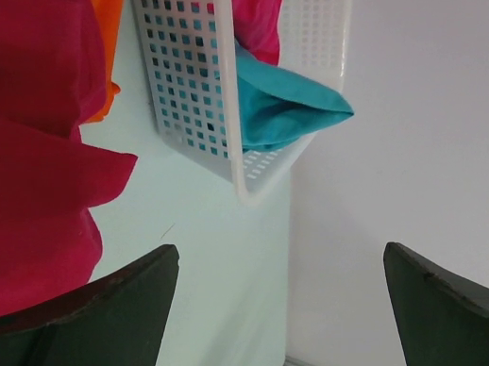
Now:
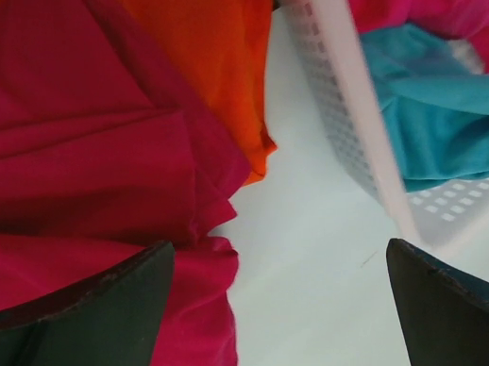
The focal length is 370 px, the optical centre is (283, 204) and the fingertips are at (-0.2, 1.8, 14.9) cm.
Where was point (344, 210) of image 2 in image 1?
[154, 176]
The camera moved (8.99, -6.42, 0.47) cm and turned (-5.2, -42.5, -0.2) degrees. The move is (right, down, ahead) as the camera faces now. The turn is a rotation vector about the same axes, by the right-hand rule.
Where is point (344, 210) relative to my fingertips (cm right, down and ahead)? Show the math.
Match in image 1: (154, 176)
Lens distortion: small
Corrected for the turn = (154, 176) rotated by (5.2, 42.5, 0.2) degrees = (443, 139)
Parallax in x = 443 - 344 = 99 px
Pixels from centre = 443 - 283 = 160 px
Depth = (focal length · move right - pixels from centre · move ahead) / parallax = (370 · 8.99 - 160 · 0.47) / 99 = (3326.3 - 75.2) / 99 = 3251.1 / 99 = 32.8 cm
Right of the camera = (x - centre x) · depth / focal length = (344 - 283) · 32.8 / 370 = 5.4 cm
Down from the camera = (y - centre y) · depth / focal length = (210 - 204) · 32.8 / 370 = 0.5 cm
Offset = (right, down, depth) - fingertips = (5.4, 0.5, 32.8) - (-0.2, 1.8, 14.9) = (5.6, -1.3, 17.9) cm
Between the fingers? no
